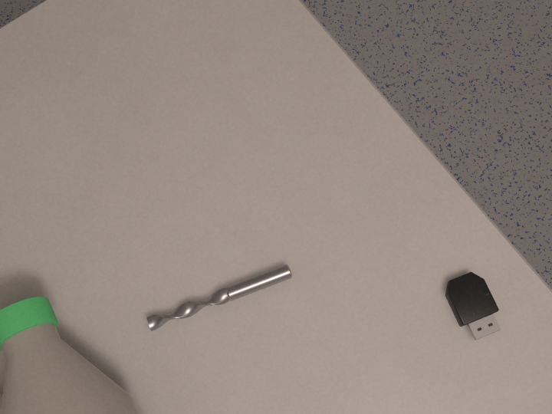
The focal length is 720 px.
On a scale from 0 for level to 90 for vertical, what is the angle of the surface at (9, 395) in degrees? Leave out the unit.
45
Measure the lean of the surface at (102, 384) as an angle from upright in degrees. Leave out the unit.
23
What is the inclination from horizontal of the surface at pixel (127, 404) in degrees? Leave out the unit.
76
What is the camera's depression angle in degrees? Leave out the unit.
73
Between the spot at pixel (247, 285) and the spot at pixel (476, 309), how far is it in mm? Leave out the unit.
118
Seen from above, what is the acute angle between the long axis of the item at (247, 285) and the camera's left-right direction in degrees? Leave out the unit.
21
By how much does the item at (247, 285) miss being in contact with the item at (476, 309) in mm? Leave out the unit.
81
